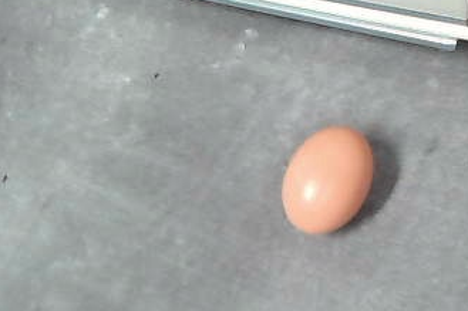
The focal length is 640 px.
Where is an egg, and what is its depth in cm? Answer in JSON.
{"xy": [327, 181], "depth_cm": 31.5}
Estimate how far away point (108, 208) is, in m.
0.393
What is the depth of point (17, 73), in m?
0.465
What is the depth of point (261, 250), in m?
0.351
